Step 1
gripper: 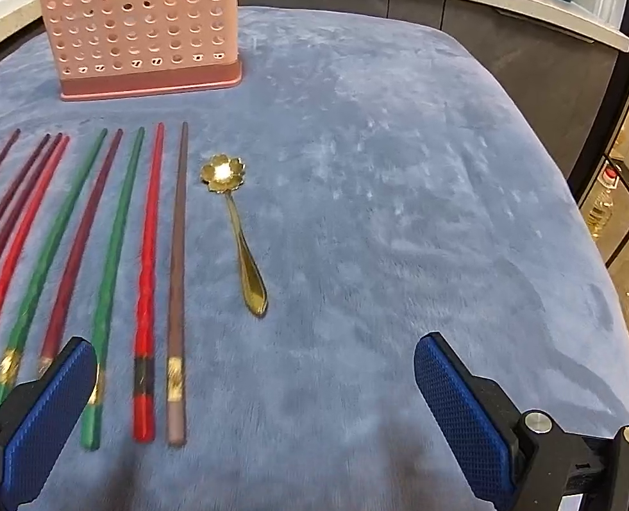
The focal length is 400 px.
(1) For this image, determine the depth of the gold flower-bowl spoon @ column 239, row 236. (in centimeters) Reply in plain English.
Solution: 22.2 centimeters from the camera.
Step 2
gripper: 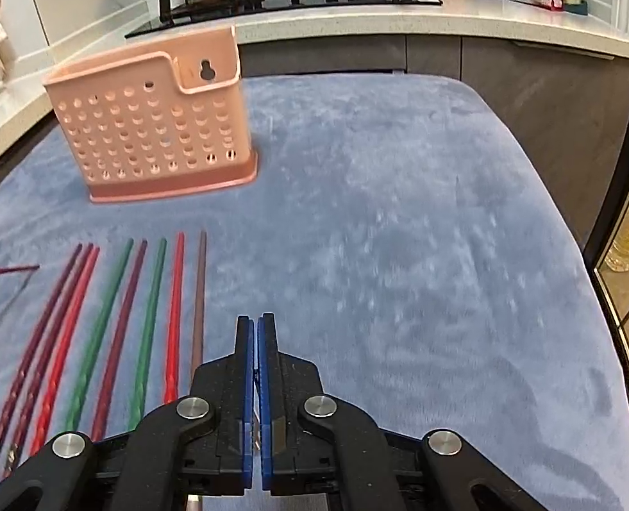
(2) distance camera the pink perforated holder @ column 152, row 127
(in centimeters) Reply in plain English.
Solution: I'd estimate 32.1 centimeters.
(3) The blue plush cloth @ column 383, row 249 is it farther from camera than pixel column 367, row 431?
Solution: Yes.
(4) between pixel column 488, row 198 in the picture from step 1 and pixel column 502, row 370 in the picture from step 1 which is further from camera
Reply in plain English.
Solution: I'd go with pixel column 488, row 198 in the picture from step 1.
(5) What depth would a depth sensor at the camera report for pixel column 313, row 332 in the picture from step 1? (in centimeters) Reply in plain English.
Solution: Its depth is about 18.8 centimeters.
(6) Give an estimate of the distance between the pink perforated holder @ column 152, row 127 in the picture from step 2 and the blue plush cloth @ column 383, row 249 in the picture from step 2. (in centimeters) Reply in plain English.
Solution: Best guess: 22.6 centimeters.
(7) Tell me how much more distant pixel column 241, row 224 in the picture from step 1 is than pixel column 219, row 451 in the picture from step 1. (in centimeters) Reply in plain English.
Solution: Around 8.2 centimeters deeper.
